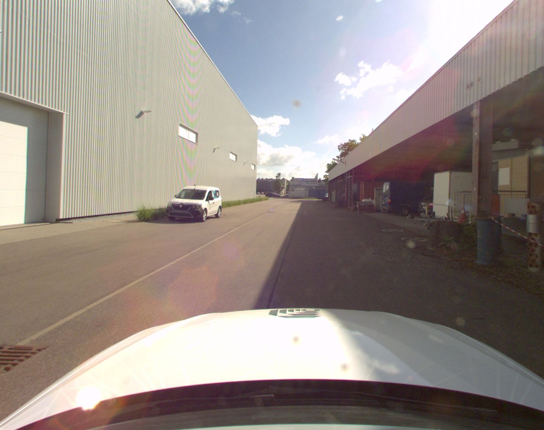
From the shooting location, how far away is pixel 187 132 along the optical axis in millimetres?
25930

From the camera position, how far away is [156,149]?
20.6 meters

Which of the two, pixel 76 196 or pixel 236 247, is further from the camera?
pixel 76 196

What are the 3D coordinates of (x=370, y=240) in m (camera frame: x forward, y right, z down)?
(10.00, 3.21, 0.79)

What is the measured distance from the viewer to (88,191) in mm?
14589

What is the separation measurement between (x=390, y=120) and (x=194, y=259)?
13.0 metres

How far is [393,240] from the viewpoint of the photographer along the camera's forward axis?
9.70 meters

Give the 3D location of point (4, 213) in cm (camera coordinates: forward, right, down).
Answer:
(1150, -932, -9)

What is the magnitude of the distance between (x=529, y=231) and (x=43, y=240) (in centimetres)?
1192

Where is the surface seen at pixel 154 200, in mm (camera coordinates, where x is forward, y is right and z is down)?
(20721, -7616, -1011)

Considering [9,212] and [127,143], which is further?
[127,143]

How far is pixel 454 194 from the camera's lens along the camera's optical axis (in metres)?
11.2

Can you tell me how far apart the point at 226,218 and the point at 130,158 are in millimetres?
6265

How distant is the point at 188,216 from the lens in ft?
50.0

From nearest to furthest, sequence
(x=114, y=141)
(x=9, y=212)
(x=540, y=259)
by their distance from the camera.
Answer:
(x=540, y=259) → (x=9, y=212) → (x=114, y=141)

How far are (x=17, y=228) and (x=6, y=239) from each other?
2.54 m

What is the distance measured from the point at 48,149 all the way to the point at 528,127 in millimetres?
21805

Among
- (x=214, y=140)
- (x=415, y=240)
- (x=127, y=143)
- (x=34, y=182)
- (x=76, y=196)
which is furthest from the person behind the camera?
(x=214, y=140)

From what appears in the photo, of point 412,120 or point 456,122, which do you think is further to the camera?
point 456,122

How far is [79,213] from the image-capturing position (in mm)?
14172

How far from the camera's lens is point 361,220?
17000mm

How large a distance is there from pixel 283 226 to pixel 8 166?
10.5 metres

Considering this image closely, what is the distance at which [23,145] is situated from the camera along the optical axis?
11.9 m
